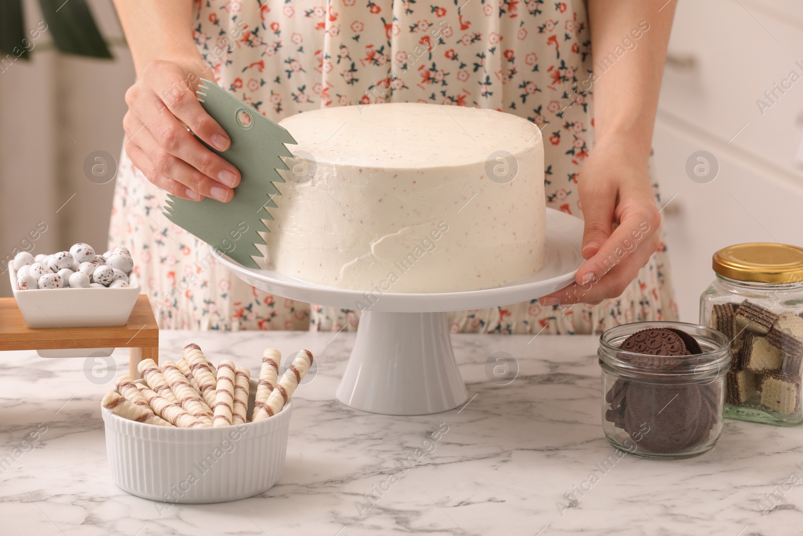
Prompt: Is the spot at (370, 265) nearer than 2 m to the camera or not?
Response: yep

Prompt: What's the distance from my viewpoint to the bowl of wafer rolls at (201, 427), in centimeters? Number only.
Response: 76.4

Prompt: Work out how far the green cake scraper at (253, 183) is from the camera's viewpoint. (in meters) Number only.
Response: 0.879

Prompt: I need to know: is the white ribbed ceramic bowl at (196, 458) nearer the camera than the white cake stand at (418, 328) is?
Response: yep

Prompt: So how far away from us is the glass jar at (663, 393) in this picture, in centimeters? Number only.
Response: 83.0

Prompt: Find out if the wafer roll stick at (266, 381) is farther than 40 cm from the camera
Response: yep

